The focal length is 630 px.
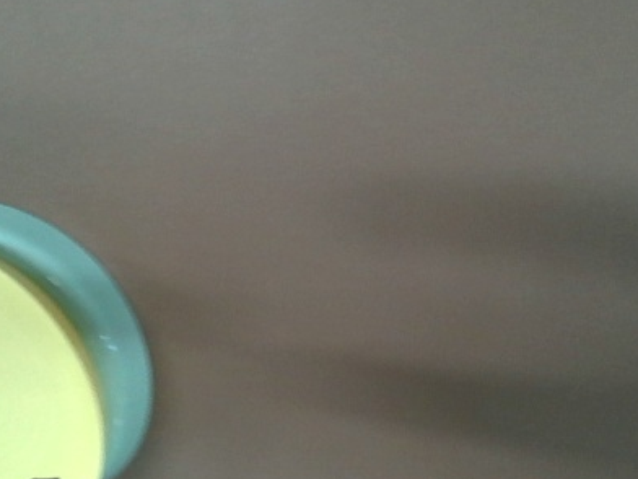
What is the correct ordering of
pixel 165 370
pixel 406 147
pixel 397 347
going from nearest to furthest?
pixel 406 147, pixel 397 347, pixel 165 370

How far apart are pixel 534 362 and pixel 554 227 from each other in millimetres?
63

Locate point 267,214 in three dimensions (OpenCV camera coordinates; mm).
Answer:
(-24, -11, 290)

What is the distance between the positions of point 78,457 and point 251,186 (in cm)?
16.3

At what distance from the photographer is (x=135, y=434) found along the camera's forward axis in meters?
0.32

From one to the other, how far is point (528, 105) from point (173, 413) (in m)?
0.23

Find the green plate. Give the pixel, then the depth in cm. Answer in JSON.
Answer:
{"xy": [108, 318], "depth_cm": 29.6}

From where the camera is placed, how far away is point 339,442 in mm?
313

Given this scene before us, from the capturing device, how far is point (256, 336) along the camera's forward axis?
307 millimetres

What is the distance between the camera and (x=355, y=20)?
0.26m

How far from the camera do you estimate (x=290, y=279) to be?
0.972 ft

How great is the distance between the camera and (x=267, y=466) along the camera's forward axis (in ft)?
1.06

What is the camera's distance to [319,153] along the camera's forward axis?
0.28 metres

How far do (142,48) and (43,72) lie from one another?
5.2 cm

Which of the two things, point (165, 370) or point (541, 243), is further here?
point (165, 370)

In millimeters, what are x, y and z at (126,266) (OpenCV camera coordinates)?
(-96, 13, 309)

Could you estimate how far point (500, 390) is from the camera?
11.51 inches

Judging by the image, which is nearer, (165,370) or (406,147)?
(406,147)
